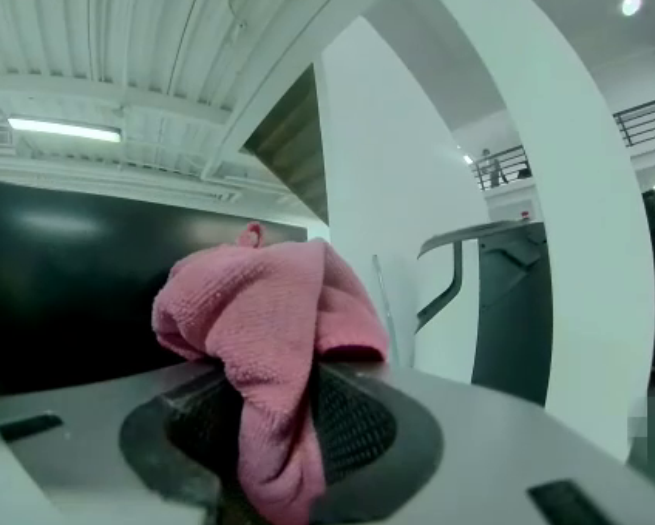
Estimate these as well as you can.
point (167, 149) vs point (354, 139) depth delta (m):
0.92
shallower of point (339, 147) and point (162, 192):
point (339, 147)
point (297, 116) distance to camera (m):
1.90
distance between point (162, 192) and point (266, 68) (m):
2.46
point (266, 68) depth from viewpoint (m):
1.32
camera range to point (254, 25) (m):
1.09
